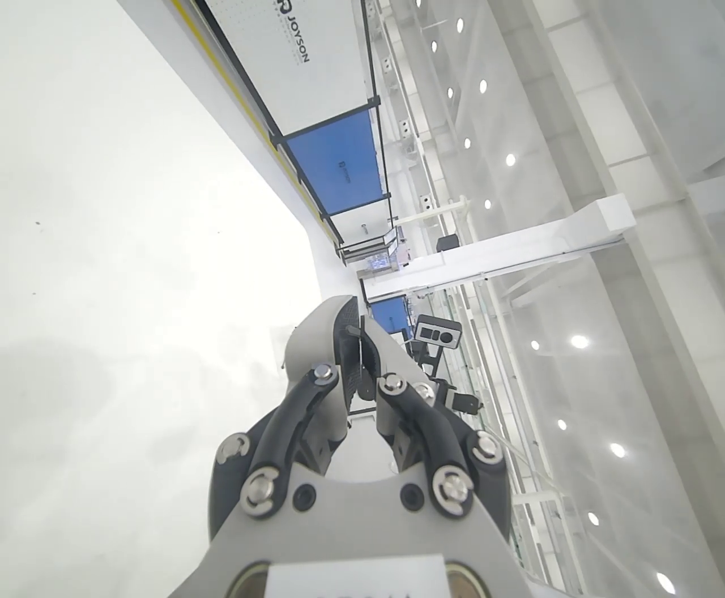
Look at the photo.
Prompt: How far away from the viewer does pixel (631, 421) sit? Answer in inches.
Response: About 117.3 in.

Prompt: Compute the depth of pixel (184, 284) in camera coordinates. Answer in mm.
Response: About 282 mm.

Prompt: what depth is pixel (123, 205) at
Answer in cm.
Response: About 23.1 cm.

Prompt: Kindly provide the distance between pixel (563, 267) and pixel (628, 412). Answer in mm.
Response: About 1982 mm.

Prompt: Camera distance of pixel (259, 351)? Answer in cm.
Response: About 39.5 cm.

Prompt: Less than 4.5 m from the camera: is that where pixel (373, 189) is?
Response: Yes.

